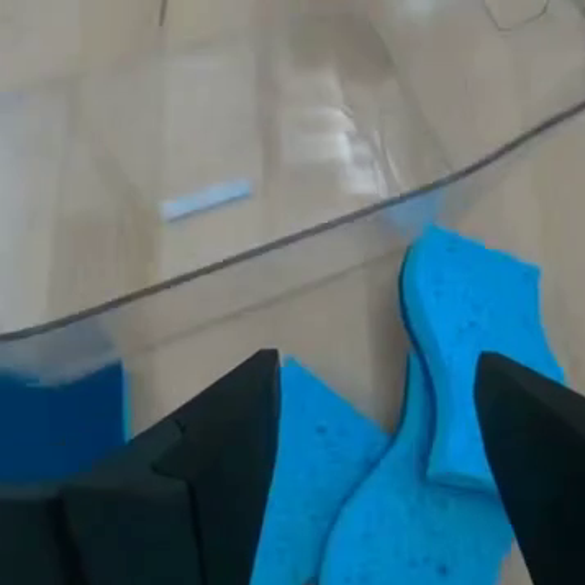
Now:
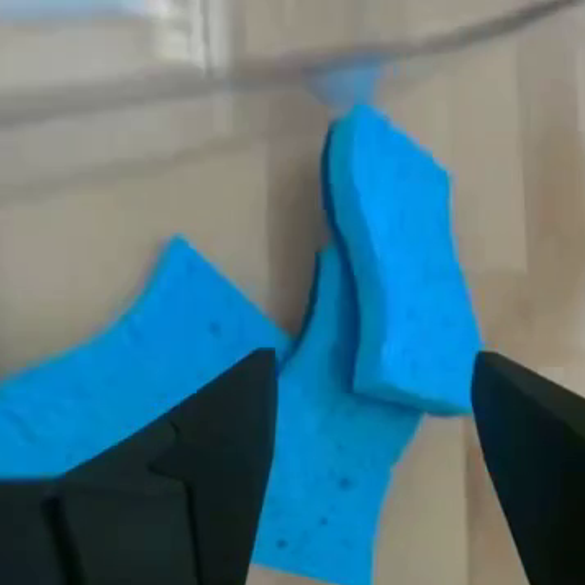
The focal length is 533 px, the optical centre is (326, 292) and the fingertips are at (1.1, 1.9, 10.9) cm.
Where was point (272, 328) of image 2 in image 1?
[375, 430]
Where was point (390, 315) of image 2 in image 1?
[457, 403]
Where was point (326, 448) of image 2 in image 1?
[418, 534]
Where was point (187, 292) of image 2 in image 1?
[296, 401]
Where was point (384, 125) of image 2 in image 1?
[454, 241]
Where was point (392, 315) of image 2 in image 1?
[459, 403]
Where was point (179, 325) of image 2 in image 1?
[293, 432]
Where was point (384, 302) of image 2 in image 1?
[449, 391]
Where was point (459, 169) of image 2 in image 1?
[556, 266]
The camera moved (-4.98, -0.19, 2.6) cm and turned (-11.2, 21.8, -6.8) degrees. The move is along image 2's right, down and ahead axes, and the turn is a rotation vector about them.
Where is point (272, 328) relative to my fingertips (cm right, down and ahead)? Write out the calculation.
In image 1: (375, 430)
Lens distortion: small
With the camera's turn undone = (375, 430) rotated by (11.2, -21.8, 6.8) degrees = (158, 318)
Parallax in x = 158 - 272 = -114 px
Pixels from centre = 158 - 326 = -168 px
Depth = (focal length * move right - pixels from centre * move ahead) / parallax = (533 * (-4.98) - (-168) * 2.6) / (-114) = (-2654.34 - (-436.8)) / (-114) = -2217.54 / (-114) = 19.5 cm
Right of the camera = (x - centre x) * depth / focal length = (272 - 326) * 19.5 / 533 = -2.0 cm
Down from the camera = (y - centre y) * depth / focal length = (328 - 292) * 19.5 / 533 = 1.3 cm
Offset = (right, down, depth) - fingertips = (-2.0, 1.3, 19.5) - (1.1, 1.9, 10.9) = (-3.1, -0.6, 8.6) cm
Between the fingers? no
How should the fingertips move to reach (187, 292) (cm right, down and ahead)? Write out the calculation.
In image 1: (296, 401)
Lens distortion: small
With the camera's turn undone = (296, 401) rotated by (11.2, -21.8, 6.8) degrees = (72, 282)
Parallax in x = 72 - 187 = -115 px
Pixels from centre = 72 - 326 = -254 px
Depth = (focal length * move right - pixels from centre * move ahead) / parallax = (533 * (-4.98) - (-254) * 2.6) / (-115) = (-2654.34 - (-660.4)) / (-115) = -1993.94 / (-115) = 17.3 cm
Right of the camera = (x - centre x) * depth / focal length = (187 - 326) * 17.3 / 533 = -4.5 cm
Down from the camera = (y - centre y) * depth / focal length = (292 - 292) * 17.3 / 533 = 0.0 cm
Offset = (right, down, depth) - fingertips = (-4.5, 0.0, 17.3) - (1.1, 1.9, 10.9) = (-5.6, -1.9, 6.4) cm
Between the fingers? no
